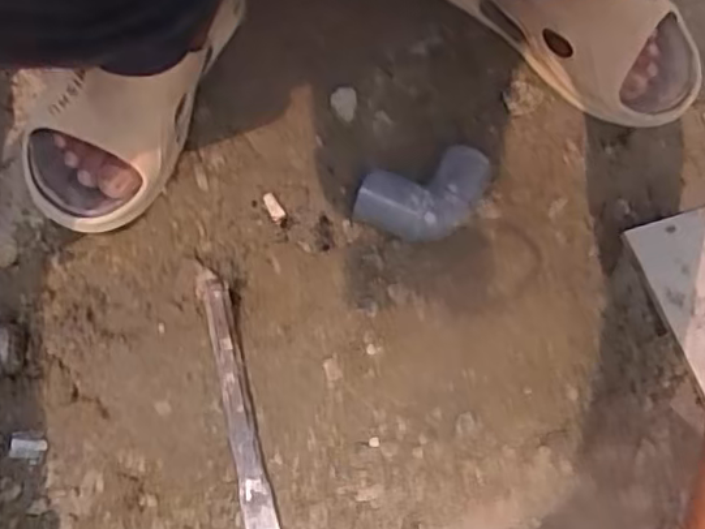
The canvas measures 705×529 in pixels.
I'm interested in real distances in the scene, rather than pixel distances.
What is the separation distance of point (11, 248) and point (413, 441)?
0.32m

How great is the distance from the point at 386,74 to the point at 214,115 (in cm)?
14.3

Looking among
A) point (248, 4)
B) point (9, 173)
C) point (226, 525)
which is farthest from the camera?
point (248, 4)

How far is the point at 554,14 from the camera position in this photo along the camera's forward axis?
0.58 meters

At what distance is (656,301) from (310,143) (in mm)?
275

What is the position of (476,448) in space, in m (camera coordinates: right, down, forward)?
(0.085, 0.126, 0.535)

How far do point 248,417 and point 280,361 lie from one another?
4.3 centimetres

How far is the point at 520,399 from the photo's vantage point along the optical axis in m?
0.54

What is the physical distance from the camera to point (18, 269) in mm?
555

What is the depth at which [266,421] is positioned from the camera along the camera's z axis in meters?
0.52

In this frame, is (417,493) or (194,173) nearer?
(417,493)

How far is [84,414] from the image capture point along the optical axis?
0.52 meters

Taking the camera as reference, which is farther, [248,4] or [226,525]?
[248,4]

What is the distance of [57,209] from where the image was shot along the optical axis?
1.761 feet

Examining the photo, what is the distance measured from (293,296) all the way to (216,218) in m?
0.09

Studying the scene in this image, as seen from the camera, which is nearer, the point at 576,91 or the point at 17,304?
the point at 17,304

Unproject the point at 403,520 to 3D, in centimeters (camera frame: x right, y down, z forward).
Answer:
(3.3, 16.9, 51.5)

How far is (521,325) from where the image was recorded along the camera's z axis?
54.3 centimetres

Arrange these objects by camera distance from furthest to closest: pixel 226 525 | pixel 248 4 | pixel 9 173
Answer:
pixel 248 4, pixel 9 173, pixel 226 525

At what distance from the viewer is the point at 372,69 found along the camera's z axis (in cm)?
63.1

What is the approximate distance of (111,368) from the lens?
0.53m

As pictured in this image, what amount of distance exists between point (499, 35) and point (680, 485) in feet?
1.21

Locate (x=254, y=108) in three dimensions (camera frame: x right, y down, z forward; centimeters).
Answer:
(-7.8, -12.5, 61.7)
